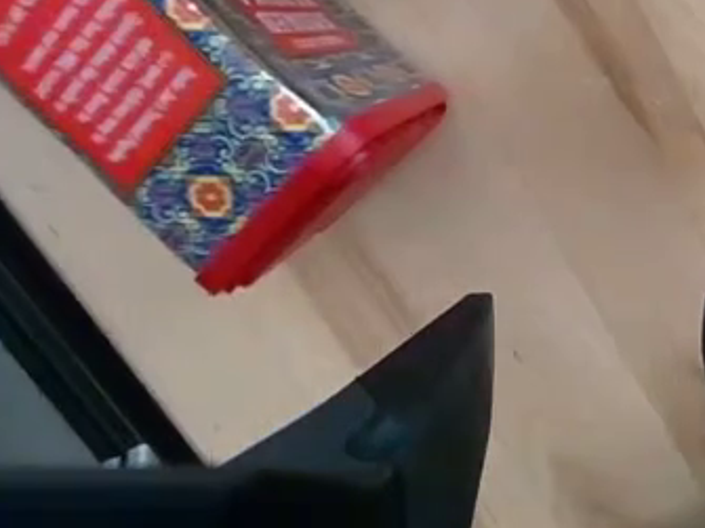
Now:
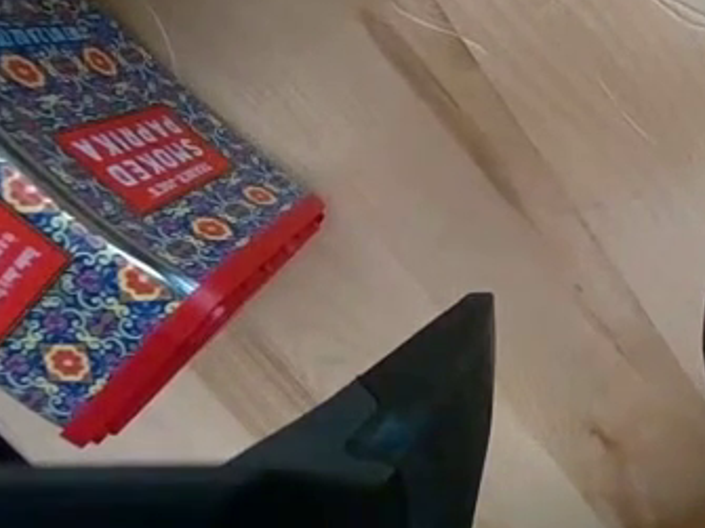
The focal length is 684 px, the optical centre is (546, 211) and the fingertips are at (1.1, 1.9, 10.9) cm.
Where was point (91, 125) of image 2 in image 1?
out of view
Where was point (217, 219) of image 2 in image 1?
[354, 80]
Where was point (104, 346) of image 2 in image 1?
[249, 179]
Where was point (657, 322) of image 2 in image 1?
out of view
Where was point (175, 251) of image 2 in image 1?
[321, 92]
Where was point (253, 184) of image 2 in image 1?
[382, 63]
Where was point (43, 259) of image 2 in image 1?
[198, 81]
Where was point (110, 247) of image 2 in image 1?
[263, 73]
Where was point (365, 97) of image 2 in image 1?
out of view
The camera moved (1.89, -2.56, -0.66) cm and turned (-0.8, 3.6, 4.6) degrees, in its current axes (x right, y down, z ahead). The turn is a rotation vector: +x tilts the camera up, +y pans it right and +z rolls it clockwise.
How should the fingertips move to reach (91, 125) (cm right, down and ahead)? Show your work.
Match in image 1: out of view, so can't triangulate
Depth: about 13.2 cm
Right of the camera = (x - centre x) * depth / focal length = (91 - 546) * 13.2 / 684 = -8.8 cm
Down from the camera = (y - centre y) * depth / focal length = (125 - 211) * 13.2 / 684 = -1.7 cm
Offset = (right, down, depth) - fingertips = (-8.8, -1.7, 13.2) - (1.1, 1.9, 10.9) = (-9.9, -3.6, 2.3) cm
Between the fingers? no
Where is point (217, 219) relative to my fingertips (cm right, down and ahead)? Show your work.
Match in image 1: (354, 80)
Lens distortion: small
Without the rotation = (354, 80) rotated by (0.8, -3.6, -4.6) degrees = (296, 85)
Disparity in y = 85 - 219 = -134 px
Pixels from centre = 85 - 211 = -126 px
Depth = (focal length * move down - pixels from centre * move ahead) / disparity = (684 * (-2.56) - (-126) * (-0.66)) / (-134) = (-1751.04 - 83.16) / (-134) = -1834.2 / (-134) = 13.7 cm
Right of the camera = (x - centre x) * depth / focal length = (217 - 546) * 13.7 / 684 = -6.6 cm
Down from the camera = (y - centre y) * depth / focal length = (219 - 211) * 13.7 / 684 = 0.2 cm
Offset = (right, down, depth) - fingertips = (-6.6, 0.2, 13.7) - (1.1, 1.9, 10.9) = (-7.7, -1.7, 2.8) cm
Between the fingers? no
